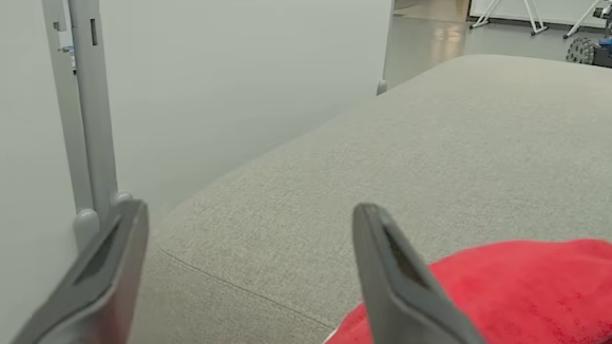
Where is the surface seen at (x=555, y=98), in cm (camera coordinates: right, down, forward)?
(38.0, -11.1, 84.9)

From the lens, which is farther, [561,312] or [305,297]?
[305,297]

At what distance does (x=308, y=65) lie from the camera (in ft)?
3.787

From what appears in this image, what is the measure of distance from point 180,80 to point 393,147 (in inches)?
14.91

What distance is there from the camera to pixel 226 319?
0.422 metres

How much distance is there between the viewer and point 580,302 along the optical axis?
14.0cm

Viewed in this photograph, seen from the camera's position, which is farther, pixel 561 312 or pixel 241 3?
pixel 241 3

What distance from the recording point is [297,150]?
637 millimetres

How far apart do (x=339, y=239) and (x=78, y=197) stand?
42.9cm

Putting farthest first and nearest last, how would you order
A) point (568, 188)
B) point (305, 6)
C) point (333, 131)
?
point (305, 6) → point (333, 131) → point (568, 188)

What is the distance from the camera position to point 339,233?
18.28 inches

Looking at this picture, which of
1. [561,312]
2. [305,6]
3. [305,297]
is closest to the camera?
[561,312]

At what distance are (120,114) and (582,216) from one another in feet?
1.916

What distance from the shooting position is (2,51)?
1.837 ft

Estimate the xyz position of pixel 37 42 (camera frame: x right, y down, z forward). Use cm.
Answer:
(-32.4, -15.8, 59.6)

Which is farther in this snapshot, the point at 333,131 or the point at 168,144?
the point at 168,144

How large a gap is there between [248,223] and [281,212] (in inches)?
1.31

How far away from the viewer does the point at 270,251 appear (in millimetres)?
448

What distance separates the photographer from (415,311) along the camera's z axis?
0.084 metres

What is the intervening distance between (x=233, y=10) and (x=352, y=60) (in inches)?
19.58

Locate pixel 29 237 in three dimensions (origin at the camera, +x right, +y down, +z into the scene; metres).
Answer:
(-0.366, 0.088, 0.644)

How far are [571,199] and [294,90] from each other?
69.8 cm

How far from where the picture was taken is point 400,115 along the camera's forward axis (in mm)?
750
